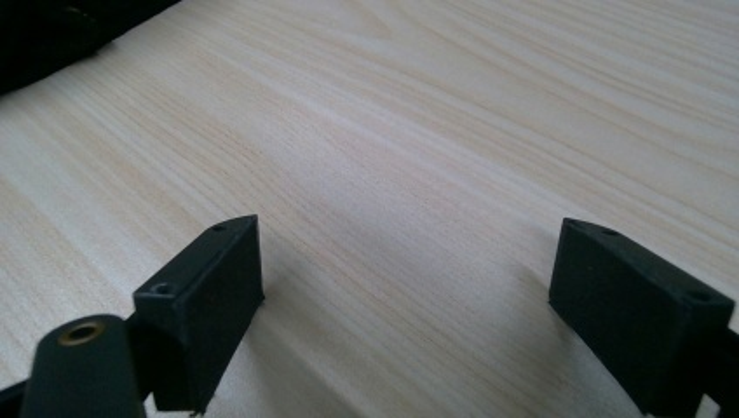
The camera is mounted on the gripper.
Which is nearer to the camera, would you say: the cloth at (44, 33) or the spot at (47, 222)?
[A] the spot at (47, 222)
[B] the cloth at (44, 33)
[A] the spot at (47, 222)
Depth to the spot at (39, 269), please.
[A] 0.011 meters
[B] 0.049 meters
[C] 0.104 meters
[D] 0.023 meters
[C] 0.104 meters
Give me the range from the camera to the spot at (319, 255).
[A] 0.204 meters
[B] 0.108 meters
[B] 0.108 meters
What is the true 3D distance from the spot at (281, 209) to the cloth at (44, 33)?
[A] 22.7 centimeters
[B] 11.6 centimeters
[B] 11.6 centimeters
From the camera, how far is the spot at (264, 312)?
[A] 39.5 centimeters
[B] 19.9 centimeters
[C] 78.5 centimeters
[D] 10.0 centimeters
[D] 10.0 centimeters
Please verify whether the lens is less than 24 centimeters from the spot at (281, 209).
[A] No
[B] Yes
[B] Yes
